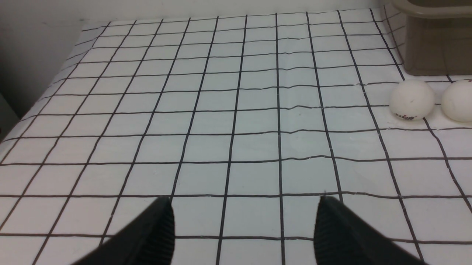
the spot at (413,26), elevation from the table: 6.6 cm
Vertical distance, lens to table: 23.0 cm
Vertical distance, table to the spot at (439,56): 3.0 cm
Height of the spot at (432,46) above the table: 4.3 cm
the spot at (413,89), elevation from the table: 3.4 cm
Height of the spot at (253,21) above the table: 0.0 cm
